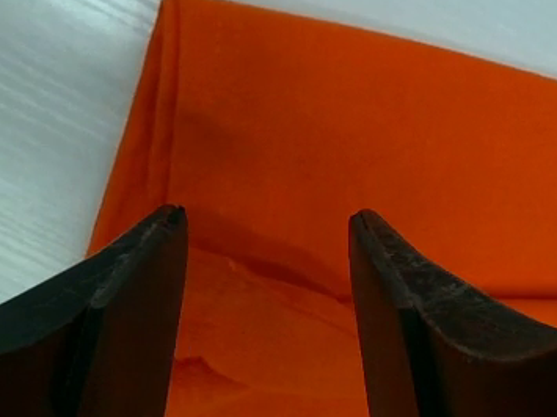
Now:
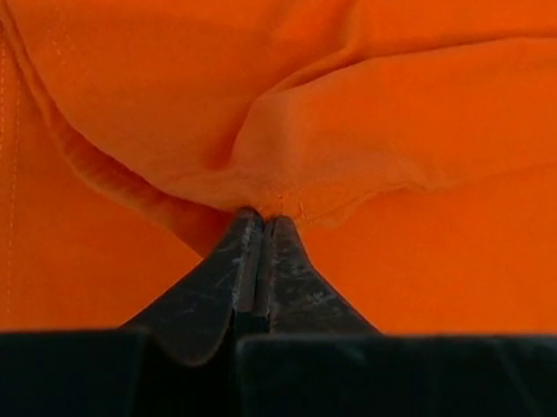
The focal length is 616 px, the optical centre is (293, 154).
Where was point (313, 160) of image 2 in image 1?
hidden
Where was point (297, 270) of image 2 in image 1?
on the gripper
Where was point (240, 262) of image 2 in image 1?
on the gripper
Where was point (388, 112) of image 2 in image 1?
out of view
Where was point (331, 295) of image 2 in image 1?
on the gripper
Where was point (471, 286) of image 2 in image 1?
out of view
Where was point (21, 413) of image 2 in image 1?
on the gripper
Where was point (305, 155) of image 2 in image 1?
hidden
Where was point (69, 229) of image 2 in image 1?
hidden
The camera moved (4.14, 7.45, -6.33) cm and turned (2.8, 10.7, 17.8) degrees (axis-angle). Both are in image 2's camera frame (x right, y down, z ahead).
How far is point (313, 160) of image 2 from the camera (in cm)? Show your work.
Match in image 1: hidden, so can't triangulate
Depth ≈ 27.6 cm
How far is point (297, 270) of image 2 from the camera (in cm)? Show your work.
Match in image 1: it moves with the camera, so can't triangulate
Depth ≈ 10.3 cm
